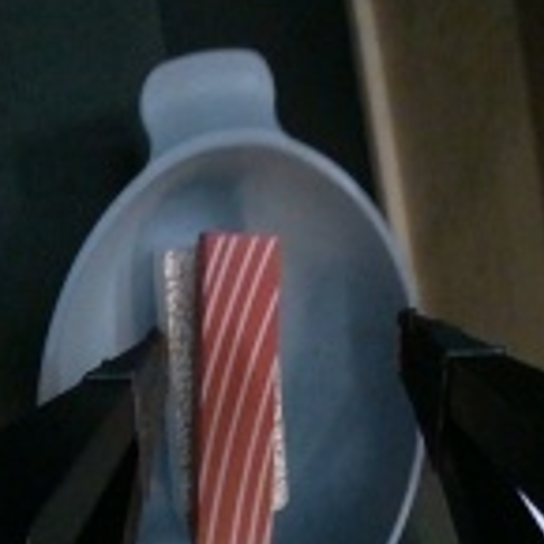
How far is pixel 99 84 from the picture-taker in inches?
8.26

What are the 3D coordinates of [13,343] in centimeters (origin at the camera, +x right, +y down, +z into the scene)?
(-9.1, 1.9, 20.3)

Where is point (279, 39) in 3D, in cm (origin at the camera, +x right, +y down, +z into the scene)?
(0.3, -7.0, 23.3)

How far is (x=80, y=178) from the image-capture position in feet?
0.685

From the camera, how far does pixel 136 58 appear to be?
0.214m

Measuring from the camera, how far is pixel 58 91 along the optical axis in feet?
0.673

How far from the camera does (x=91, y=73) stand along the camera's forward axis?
209 mm

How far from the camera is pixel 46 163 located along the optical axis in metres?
0.205

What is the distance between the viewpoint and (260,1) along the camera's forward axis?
0.230 metres

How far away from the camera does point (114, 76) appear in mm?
212

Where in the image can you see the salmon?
[241, 392]
